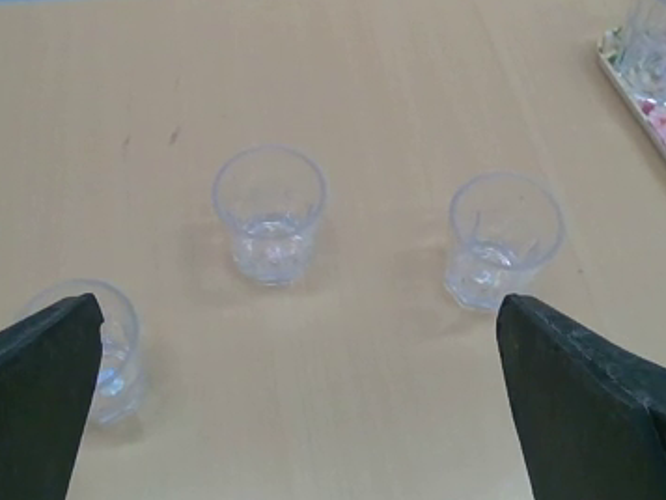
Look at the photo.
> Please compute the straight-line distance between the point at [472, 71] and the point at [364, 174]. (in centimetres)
I get 13.2 cm.
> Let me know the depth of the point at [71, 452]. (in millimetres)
Somewhere near 135 mm.
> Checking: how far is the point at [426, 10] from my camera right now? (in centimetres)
59.1 cm, roughly.
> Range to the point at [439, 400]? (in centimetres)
Somewhere near 42.3 cm.
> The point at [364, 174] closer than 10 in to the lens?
No
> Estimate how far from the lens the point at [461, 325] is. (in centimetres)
The camera is 44.7 cm from the point at [461, 325].
